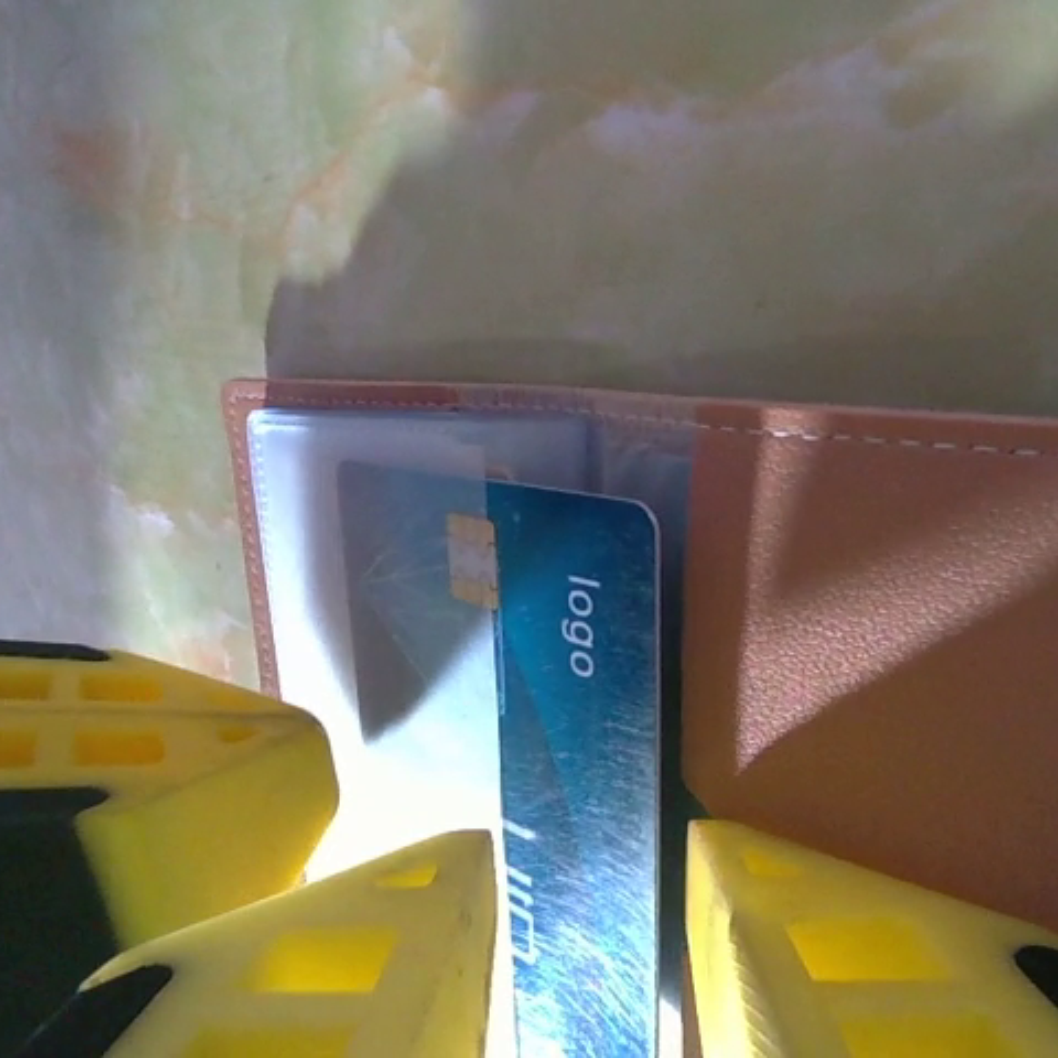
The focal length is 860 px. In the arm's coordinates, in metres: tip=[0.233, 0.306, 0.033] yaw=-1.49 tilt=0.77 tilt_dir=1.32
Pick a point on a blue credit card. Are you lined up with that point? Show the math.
Blue credit card: pixel (560, 563)
Spot straight below the gripper: (629, 840)
Gap right in the picture ≈ -0.009 m
Gap up in the picture ≈ 0.032 m
Picture right, in the arm's axes = (cos(yaw), sin(yaw)) = (cos(-1.49), sin(-1.49)) = (0.081, -0.997)
Picture up, in the arm's axes = (-sin(yaw), cos(yaw)) = (0.997, 0.081)
Move = gap right × picture right + gap up × picture up = -0.009 × (0.081, -0.997) + 0.032 × (0.997, 0.081) = (0.031, 0.012) m
New position = tip + move = (0.233, 0.306) + (0.031, 0.012) = (0.264, 0.318) m
Distance to move = √(0.031² + 0.012²) = 0.033 m
Lined up (within 0.02 m)? 0.033 ≥ 0.02, so no
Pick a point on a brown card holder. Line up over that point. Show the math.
Brown card holder: pixel (977, 666)
Spot straight below the gripper: (629, 840)
Gap right in the picture ≈ 0.033 m
Gap up in the picture ≈ 0.026 m
Picture right, in the arm's axes = (cos(yaw), sin(yaw)) = (cos(-1.49), sin(-1.49)) = (0.081, -0.997)
Picture up, in the arm's axes = (-sin(yaw), cos(yaw)) = (0.997, 0.081)
Move = gap right × picture right + gap up × picture up = 0.033 × (0.081, -0.997) + 0.026 × (0.997, 0.081) = (0.029, -0.031) m
New position = tip + move = (0.233, 0.306) + (0.029, -0.031) = (0.262, 0.275) m
Distance to move = √(0.029² + (-0.031)²) = 0.042 m
Lined up before moving (within 0.02 m)? 0.042 ≥ 0.02, so no
